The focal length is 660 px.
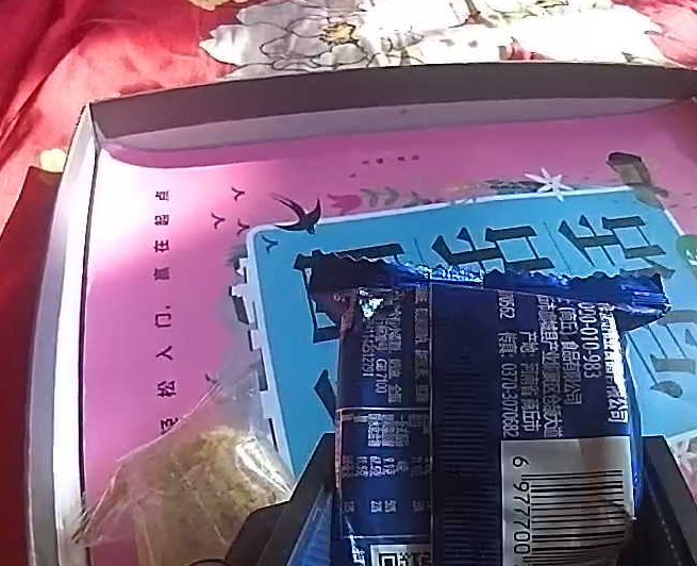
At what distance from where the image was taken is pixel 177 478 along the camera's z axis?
0.14 meters

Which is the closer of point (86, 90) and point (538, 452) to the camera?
point (538, 452)

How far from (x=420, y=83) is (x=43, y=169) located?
0.525 ft

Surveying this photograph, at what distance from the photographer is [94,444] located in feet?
0.58

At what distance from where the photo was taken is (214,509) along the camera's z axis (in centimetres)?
13.6

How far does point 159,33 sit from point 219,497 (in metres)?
0.27

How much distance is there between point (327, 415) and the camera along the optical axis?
0.19 metres

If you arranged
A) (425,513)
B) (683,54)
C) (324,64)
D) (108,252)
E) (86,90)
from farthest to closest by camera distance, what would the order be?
(683,54), (324,64), (86,90), (108,252), (425,513)

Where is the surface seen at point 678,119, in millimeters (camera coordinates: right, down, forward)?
(158, -81, 284)

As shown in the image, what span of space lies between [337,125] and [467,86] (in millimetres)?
59

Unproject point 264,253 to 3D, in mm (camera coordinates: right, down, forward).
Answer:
(-30, -10, 228)

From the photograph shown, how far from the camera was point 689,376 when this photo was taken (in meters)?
0.19

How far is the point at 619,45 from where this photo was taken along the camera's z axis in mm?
348

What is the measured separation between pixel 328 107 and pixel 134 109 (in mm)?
80

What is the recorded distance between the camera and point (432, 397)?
10.4cm

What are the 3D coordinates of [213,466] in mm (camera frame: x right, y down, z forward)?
(-32, 40, 142)

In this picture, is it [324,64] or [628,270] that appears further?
[324,64]

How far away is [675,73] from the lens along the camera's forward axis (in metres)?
0.28

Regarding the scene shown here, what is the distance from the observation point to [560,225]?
0.24 metres

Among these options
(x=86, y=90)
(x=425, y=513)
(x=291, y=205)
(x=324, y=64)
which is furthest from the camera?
(x=324, y=64)

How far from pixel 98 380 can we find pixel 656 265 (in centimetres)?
20.0

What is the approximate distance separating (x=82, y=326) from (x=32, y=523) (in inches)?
3.19

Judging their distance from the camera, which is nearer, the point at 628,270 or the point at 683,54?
the point at 628,270
